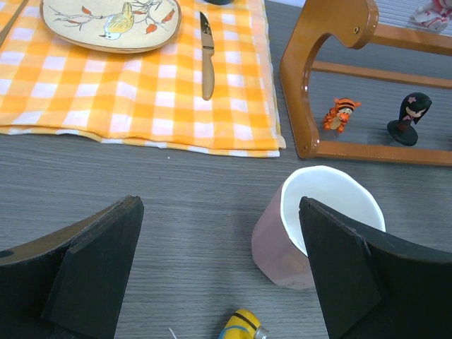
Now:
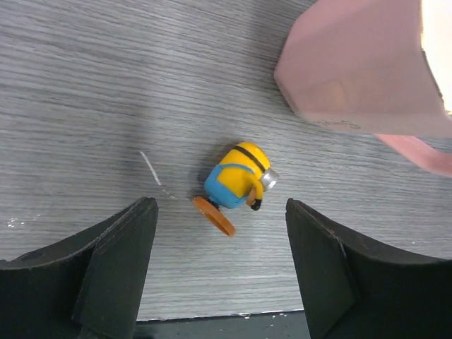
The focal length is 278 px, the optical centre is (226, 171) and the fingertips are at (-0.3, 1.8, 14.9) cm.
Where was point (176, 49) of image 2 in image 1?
[189, 255]
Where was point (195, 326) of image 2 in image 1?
out of view
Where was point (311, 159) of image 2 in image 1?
[297, 316]
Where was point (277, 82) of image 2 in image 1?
[256, 263]
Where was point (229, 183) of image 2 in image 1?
out of view
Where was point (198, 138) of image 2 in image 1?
[208, 312]
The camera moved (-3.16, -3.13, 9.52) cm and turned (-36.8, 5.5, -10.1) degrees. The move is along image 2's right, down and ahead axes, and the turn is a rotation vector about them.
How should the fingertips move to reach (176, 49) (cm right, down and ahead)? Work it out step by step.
Match in image 1: (189, 255)
Lens distortion: small
Without the rotation = (189, 255) rotated by (36.8, -5.5, 10.1) degrees = (161, 59)
Parallax in x = 161 - 176 = -15 px
Pixels from centre = 161 - 226 = -65 px
Depth = (focal length × move right - pixels from centre × move ahead) / parallax = (278 × (-3.16) - (-65) × 9.52) / (-15) = (-878.48 - (-618.8)) / (-15) = -259.68 / (-15) = 17.3 cm
Right of the camera = (x - centre x) × depth / focal length = (176 - 226) × 17.3 / 278 = -3.1 cm
Down from the camera = (y - centre y) × depth / focal length = (49 - 171) × 17.3 / 278 = -7.6 cm
Offset = (right, down, depth) - fingertips = (-3.1, -7.6, 17.3) - (-0.3, 1.8, 14.9) = (-2.8, -9.4, 2.4) cm
Between the fingers? no
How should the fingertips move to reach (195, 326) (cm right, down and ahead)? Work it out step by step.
Match in image 1: out of view, so can't triangulate
Depth by eye ≈ 19.0 cm
Right of the camera = (x - centre x) × depth / focal length = (195 - 226) × 19.0 / 278 = -2.1 cm
Down from the camera = (y - centre y) × depth / focal length = (326 - 171) × 19.0 / 278 = 10.6 cm
Offset = (right, down, depth) - fingertips = (-2.1, 10.6, 19.0) - (-0.3, 1.8, 14.9) = (-1.8, 8.8, 4.1) cm
Between the fingers? no
